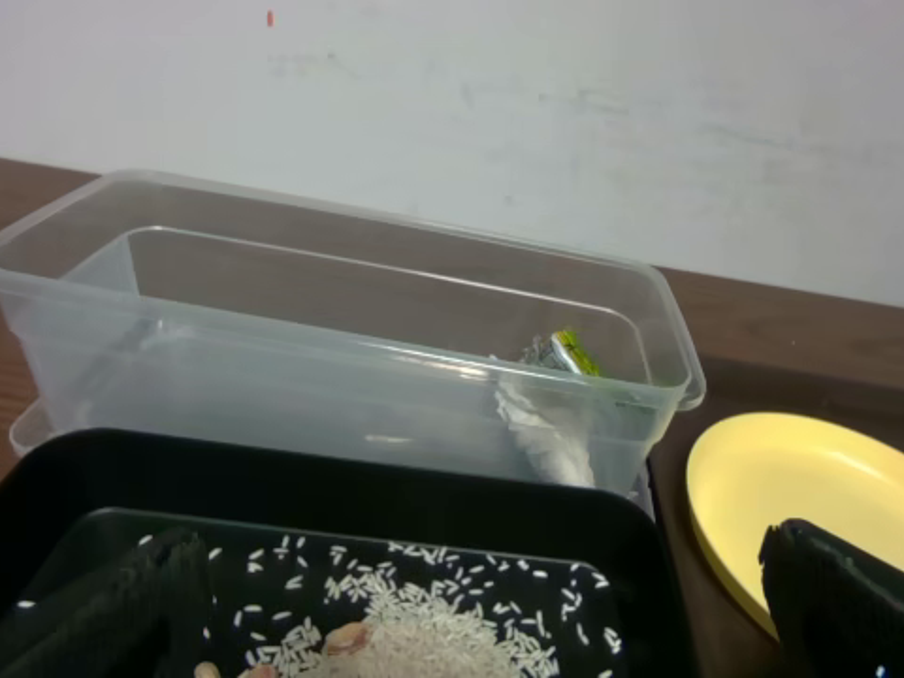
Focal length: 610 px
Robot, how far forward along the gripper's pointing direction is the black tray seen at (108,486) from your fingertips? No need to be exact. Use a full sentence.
For the fingertips to be even with the black tray seen at (108,486), the arm must advance 6 inches.
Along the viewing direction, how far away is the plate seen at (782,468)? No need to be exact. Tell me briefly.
The plate lies at roughly 15 inches from the camera.
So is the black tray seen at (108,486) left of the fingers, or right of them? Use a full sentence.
For alignment with the black tray seen at (108,486), the direction of travel is left.
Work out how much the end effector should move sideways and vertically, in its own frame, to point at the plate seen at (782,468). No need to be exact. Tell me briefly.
Go 7 inches right and 6 inches down.
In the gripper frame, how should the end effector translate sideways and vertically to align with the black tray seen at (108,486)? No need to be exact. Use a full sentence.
It's 7 inches left and 4 inches down in the gripper's frame.
